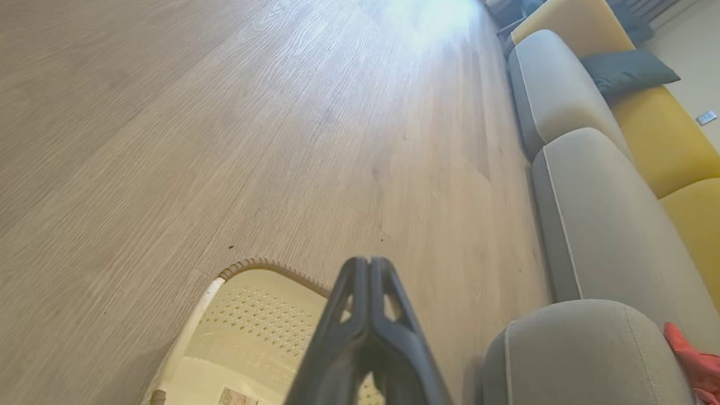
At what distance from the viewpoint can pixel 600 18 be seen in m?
2.610

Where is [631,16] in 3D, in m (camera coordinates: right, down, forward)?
(2.191, -1.516, 3.183)

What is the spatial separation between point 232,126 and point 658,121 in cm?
232.7

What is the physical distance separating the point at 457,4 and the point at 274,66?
7.083 feet

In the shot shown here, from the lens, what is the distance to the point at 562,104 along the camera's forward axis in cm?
188.4

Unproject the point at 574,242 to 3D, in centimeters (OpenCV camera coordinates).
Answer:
(72.3, 13.5, 132.4)

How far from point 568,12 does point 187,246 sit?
2.961 m

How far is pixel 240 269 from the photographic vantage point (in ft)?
1.426

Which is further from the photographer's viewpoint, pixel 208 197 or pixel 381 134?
pixel 381 134

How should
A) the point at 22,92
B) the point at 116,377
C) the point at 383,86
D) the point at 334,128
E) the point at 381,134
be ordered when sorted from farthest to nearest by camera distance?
the point at 383,86, the point at 381,134, the point at 334,128, the point at 22,92, the point at 116,377

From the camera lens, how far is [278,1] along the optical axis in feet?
3.686

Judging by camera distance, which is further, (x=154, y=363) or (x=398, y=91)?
(x=398, y=91)

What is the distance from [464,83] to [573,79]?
2.013 feet

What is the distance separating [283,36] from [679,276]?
4.188 ft

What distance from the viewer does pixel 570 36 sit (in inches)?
107.06

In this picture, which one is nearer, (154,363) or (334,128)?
(154,363)

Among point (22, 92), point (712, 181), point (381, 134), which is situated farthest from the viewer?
point (712, 181)

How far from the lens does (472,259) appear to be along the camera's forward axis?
110.1 cm

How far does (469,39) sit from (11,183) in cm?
238.5

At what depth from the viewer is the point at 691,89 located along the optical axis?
2559 mm

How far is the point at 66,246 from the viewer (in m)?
0.484

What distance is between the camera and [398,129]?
47.31 inches

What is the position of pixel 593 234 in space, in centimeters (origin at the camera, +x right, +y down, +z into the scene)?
(76.6, 10.4, 128.9)
